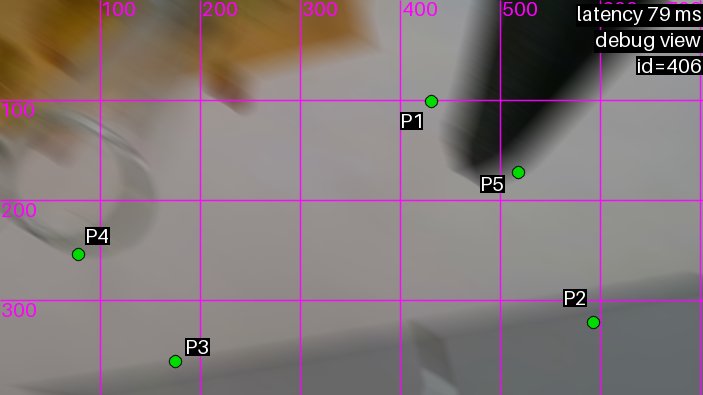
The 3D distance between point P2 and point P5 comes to 8.3 centimetres.
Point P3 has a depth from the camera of 35.5 centimetres.
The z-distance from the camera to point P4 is 31.4 centimetres.
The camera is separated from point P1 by 28.6 centimetres.
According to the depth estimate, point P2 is 33.6 centimetres from the camera.
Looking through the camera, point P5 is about 30.8 centimetres away.
